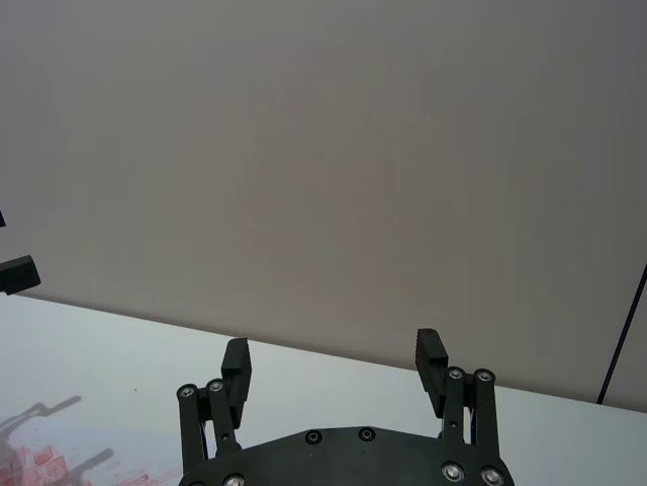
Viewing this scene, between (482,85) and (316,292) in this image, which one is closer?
(482,85)

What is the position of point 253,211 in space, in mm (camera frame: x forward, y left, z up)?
(400, 73, 32)

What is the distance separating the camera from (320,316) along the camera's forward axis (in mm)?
438

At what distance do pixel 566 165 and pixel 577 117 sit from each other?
3.8cm

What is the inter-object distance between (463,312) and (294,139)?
24.0 centimetres

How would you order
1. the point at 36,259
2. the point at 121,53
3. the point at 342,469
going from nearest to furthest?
the point at 342,469, the point at 121,53, the point at 36,259

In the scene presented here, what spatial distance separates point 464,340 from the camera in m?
0.420

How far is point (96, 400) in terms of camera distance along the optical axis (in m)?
0.366

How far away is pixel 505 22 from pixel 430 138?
100 millimetres

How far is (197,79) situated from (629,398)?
542 mm

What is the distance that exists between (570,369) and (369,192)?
0.285 meters

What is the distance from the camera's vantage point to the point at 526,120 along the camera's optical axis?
1.037ft

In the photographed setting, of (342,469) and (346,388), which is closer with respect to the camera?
(342,469)

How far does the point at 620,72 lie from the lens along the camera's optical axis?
0.975 ft

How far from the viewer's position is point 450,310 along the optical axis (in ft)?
1.332

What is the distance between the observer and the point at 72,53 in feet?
1.269

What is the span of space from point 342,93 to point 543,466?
14.17 inches

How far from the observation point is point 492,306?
39.5 centimetres

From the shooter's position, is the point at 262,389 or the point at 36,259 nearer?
the point at 262,389

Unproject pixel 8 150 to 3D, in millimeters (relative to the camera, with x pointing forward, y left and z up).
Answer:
(440, 355, 104)

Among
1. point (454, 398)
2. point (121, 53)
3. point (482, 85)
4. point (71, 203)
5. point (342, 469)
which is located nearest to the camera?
point (342, 469)

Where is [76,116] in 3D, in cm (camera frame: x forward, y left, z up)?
(41.2, 26.1, 13.2)

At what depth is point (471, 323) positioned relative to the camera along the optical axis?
0.409 metres
